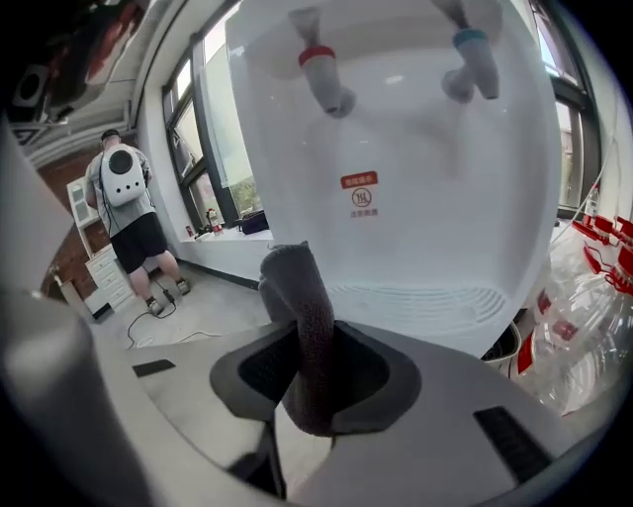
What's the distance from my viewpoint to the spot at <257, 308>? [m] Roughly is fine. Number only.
0.86
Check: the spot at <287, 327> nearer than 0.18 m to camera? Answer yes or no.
yes
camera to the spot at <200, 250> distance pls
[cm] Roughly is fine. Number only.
125
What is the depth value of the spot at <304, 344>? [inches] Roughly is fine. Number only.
4
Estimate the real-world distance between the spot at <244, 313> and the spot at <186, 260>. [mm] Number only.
1735
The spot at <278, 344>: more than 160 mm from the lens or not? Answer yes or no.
no
